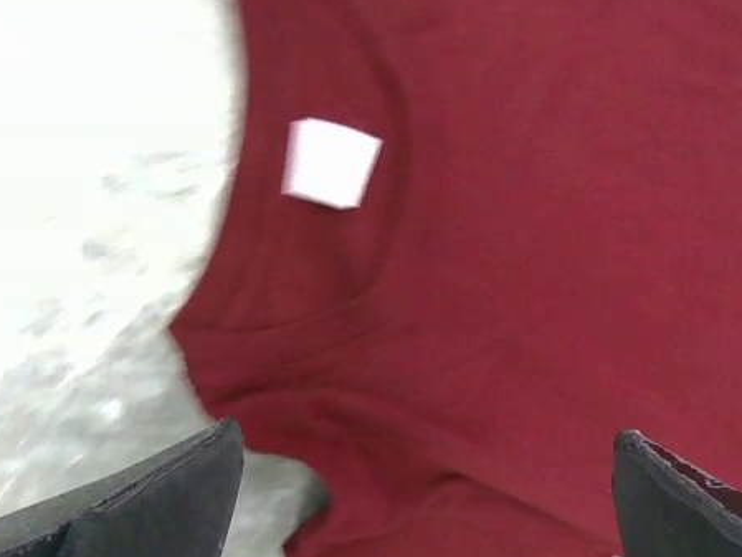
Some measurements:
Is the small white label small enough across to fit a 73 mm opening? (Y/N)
Y
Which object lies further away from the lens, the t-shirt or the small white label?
t-shirt
